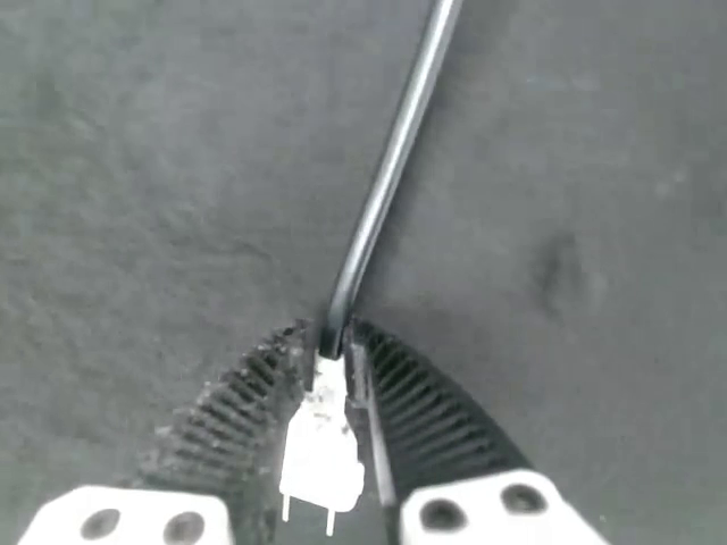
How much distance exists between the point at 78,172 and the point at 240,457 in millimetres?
73

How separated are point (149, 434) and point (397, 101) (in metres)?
0.11

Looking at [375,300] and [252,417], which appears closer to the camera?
[252,417]

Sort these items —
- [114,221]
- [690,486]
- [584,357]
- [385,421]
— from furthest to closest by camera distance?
[690,486], [584,357], [114,221], [385,421]

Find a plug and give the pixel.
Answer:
(320,455)

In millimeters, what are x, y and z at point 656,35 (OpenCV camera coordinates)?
(66, -51, 114)

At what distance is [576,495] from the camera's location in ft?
0.53

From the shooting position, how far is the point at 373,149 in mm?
118

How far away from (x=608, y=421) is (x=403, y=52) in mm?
118

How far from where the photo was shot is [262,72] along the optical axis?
4.35 inches

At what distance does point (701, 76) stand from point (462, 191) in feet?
0.20

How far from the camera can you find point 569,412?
0.15 meters

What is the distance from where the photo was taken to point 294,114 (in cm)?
11.4

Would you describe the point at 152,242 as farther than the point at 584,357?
No

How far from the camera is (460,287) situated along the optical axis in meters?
0.13

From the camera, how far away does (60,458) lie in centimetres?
14.0

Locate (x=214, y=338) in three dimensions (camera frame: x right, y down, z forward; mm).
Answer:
(-36, 19, 131)

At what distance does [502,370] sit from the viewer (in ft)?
0.47
